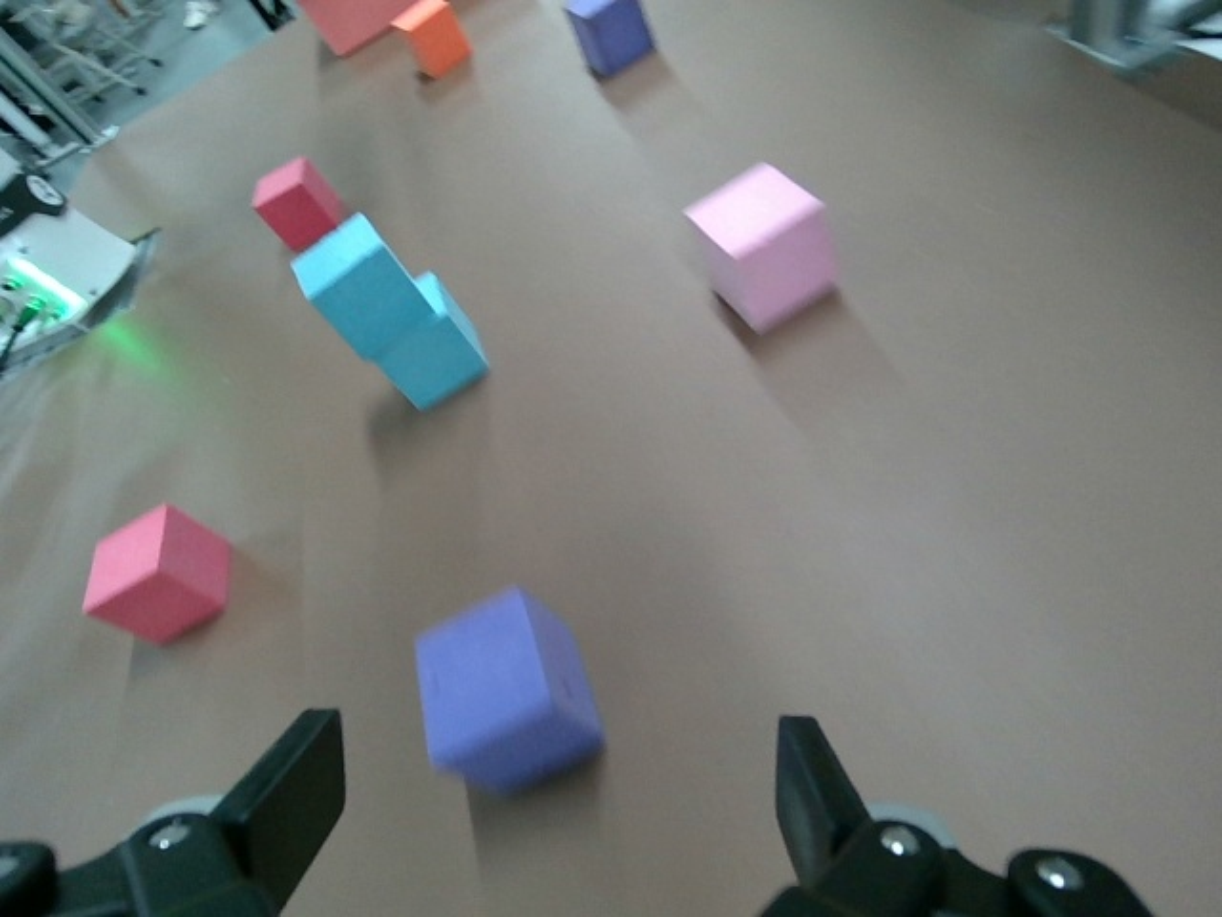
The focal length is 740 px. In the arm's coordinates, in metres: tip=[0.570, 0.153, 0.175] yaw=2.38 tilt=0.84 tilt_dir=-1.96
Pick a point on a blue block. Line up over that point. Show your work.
Blue block: pixel (350, 276)
Going straight down, the gripper lands at: (758, 857)
Gap right in the picture: about -0.190 m
Gap up in the picture: about 0.324 m
Picture right, in the arm's axes = (cos(yaw), sin(yaw)) = (cos(2.38), sin(2.38)) = (-0.724, 0.690)
Picture up, in the arm's axes = (-sin(yaw), cos(yaw)) = (-0.690, -0.724)
Move = gap right * picture right + gap up * picture up = -0.190 * (-0.724, 0.690) + 0.324 * (-0.690, -0.724) = (-0.086, -0.366) m
Target = tip + move = (0.570, 0.153) + (-0.086, -0.366) = (0.484, -0.213) m
Distance to move = sqrt((-0.086)^2 + (-0.366)^2) = 0.376 m
Lined up to begin with (within 0.02 m)? 0.376 >= 0.02, so no
